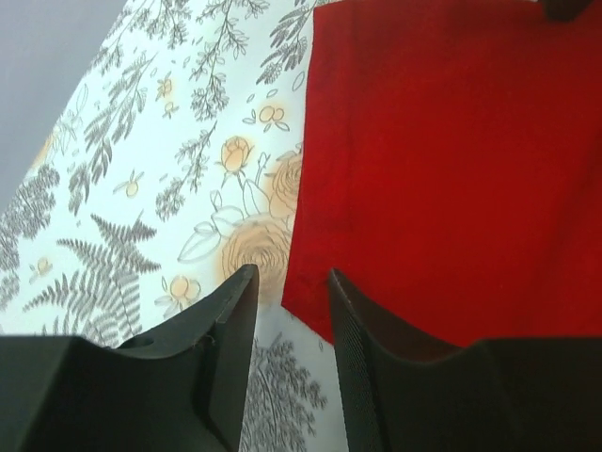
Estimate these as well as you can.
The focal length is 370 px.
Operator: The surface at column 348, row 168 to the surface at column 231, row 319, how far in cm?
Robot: 9.5 cm
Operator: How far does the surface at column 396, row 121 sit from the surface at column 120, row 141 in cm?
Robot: 15.9 cm
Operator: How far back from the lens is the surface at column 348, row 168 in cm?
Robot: 16.2 cm
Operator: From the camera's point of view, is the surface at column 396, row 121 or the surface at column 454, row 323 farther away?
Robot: the surface at column 396, row 121
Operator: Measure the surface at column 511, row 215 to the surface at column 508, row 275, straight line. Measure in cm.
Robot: 2.3 cm
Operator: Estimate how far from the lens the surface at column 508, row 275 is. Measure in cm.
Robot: 13.2 cm
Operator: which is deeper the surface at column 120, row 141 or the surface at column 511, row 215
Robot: the surface at column 120, row 141
